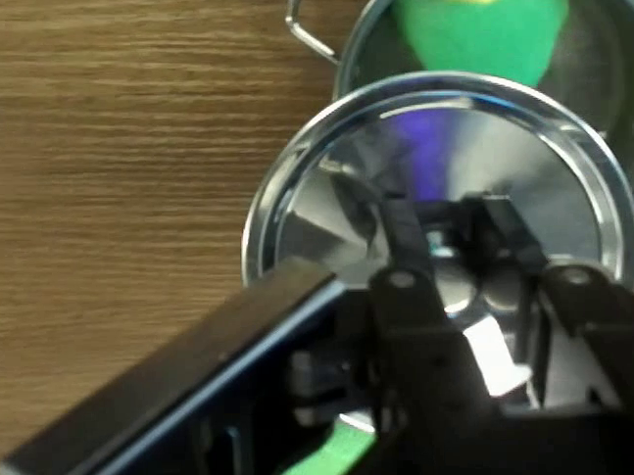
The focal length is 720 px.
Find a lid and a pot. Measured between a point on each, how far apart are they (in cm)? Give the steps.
Lid: pixel (449, 134), depth ~ 17.7 cm
Pot: pixel (610, 71), depth ~ 21.2 cm
Difference in the image plane ~ 5.7 cm
Depth difference = 21.2 - 17.7 = 3.5 cm
Total distance = sqrt(difference in the image plane**2 + depth difference**2) = sqrt(5.7**2 + 3.5**2) = 6.7 cm
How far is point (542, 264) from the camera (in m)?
0.135
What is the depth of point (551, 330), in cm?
11.7
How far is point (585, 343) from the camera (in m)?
0.101
